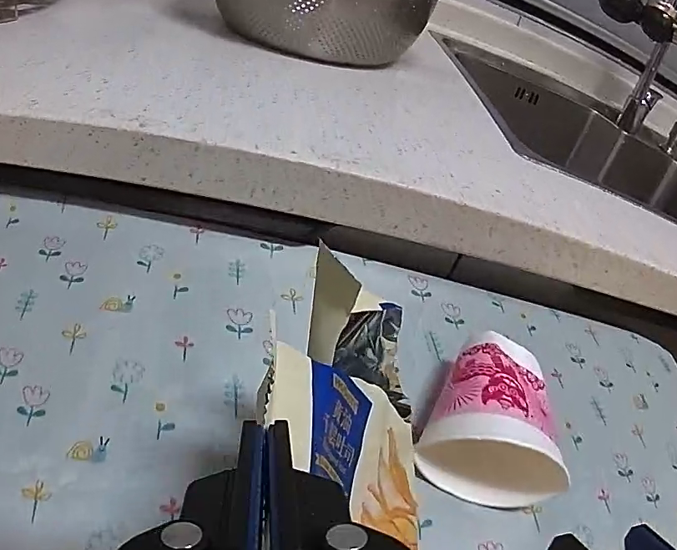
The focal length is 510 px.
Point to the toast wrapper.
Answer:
(338, 427)

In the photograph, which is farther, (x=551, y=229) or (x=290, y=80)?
(x=290, y=80)

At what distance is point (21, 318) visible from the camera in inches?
9.91

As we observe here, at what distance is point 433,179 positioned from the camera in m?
0.347

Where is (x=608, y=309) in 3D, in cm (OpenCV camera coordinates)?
(23.9, 2.7, 40.9)

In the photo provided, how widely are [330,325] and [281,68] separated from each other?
32.1 centimetres

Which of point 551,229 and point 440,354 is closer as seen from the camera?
point 440,354

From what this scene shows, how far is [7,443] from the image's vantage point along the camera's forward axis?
0.646 ft

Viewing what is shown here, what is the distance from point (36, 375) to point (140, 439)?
0.067m

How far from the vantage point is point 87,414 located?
0.734ft

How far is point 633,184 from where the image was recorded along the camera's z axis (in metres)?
0.841

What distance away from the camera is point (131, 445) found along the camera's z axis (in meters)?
0.219

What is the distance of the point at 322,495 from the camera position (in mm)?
94

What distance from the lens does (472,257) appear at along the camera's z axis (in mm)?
367

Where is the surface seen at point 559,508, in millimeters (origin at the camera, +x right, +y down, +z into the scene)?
(133, 132, 258)

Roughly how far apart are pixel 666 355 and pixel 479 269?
22.1cm

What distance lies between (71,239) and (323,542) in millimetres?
296

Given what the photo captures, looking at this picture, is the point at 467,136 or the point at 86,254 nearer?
the point at 86,254
